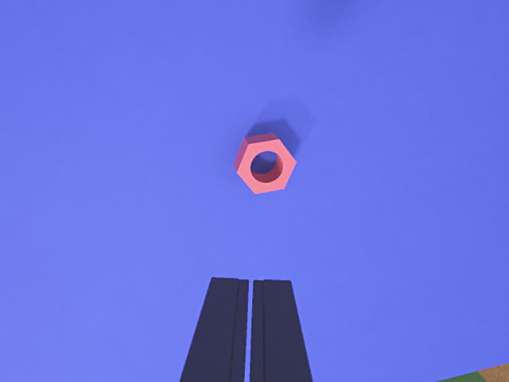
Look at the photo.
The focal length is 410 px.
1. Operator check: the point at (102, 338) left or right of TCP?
Left, judging by the image.
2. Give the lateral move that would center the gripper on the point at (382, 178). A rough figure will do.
That's 3 inches right.
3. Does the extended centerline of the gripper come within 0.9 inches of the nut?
Yes
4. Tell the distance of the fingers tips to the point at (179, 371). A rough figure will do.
The fingertips are 7 inches from the point at (179, 371).
